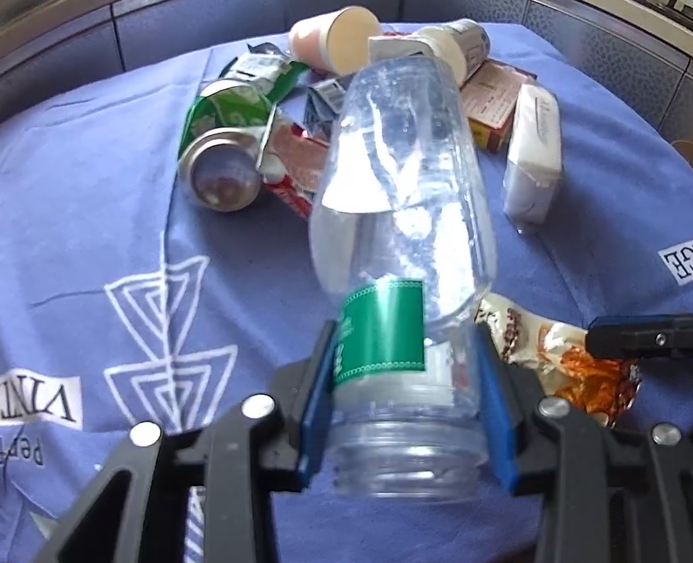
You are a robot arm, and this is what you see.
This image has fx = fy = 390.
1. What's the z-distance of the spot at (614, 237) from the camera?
Estimated at 9.8in.
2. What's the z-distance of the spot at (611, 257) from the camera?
Estimated at 9.5in.
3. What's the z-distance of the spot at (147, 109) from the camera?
Estimated at 13.6in.
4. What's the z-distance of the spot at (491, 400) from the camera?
Estimated at 3.3in.
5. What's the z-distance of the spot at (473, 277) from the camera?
Estimated at 4.1in.
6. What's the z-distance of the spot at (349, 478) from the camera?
Estimated at 3.4in.
